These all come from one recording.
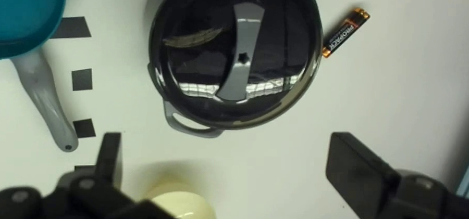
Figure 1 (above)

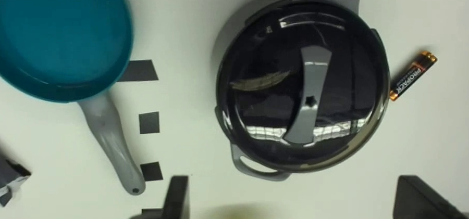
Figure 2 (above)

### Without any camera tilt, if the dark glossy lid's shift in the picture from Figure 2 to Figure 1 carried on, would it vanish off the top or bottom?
top

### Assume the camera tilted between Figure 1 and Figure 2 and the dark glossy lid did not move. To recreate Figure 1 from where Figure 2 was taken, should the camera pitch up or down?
down

